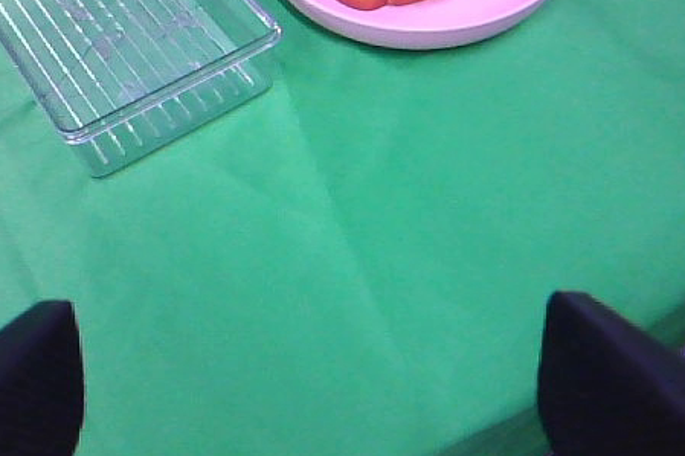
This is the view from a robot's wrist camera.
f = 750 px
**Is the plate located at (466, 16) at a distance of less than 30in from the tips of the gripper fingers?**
yes

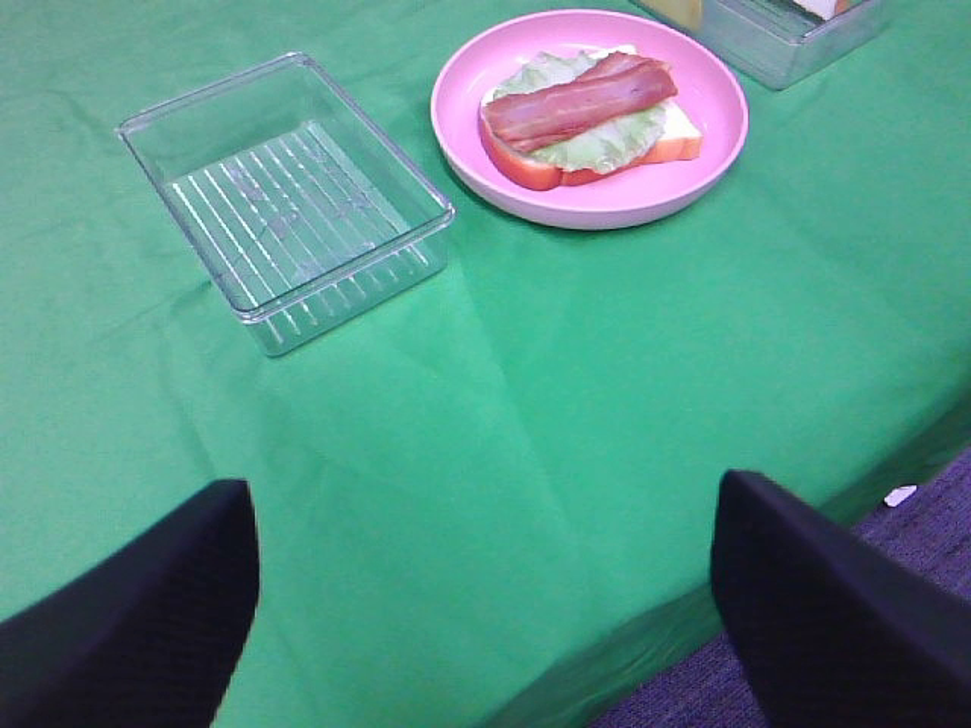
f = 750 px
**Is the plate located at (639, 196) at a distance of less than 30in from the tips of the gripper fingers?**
yes

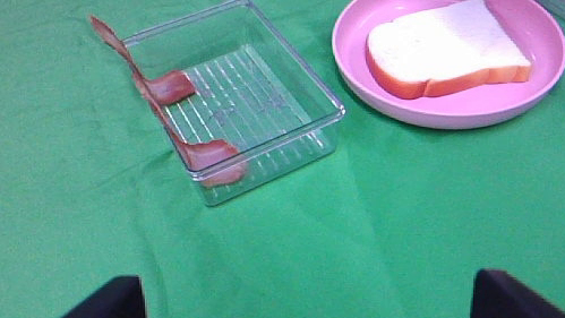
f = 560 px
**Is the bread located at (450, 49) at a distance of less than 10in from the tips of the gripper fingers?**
no

